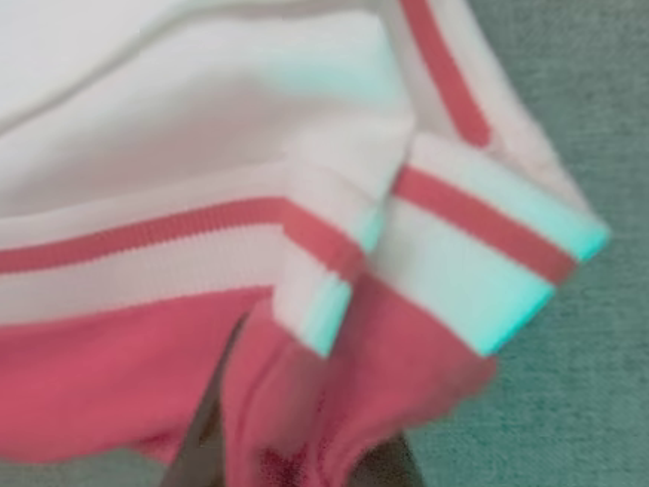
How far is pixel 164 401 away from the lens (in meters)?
0.104

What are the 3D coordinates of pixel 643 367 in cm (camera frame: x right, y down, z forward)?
(5.4, 2.1, 12.7)

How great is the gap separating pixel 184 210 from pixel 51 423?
40 mm

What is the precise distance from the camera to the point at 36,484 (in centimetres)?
13.9

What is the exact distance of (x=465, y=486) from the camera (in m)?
0.132

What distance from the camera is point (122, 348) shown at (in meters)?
0.102

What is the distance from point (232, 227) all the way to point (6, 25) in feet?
0.139

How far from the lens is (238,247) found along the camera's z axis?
10.0cm

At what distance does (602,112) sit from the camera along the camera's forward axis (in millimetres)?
122

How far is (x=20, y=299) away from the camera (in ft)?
0.337

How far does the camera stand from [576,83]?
12.2cm

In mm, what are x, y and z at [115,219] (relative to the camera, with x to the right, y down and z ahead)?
(-29, -3, 99)

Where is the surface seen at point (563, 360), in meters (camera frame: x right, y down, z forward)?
(0.041, 0.020, 0.128)

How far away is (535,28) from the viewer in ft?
0.399
